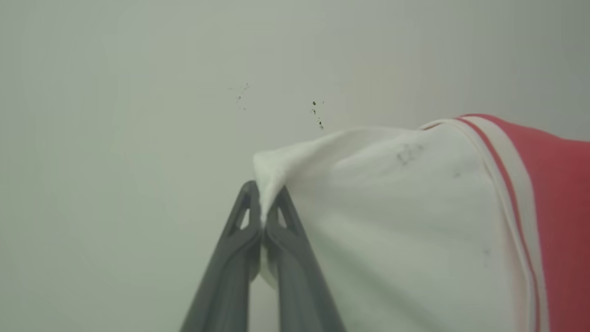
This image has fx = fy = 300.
1. Compute the depth of point [225, 7] in camera coordinates. [millimeters] Number only.
318
2. Distance, point [88, 57] to point [74, 39] (millimeters)? Number only.
23
3. Give an estimate of the distance between point [24, 6] and point [225, 7]. [millimeters] Number only.
203
4. Is it more than 160 mm from the camera to point [125, 46]? Yes or no?
Yes.
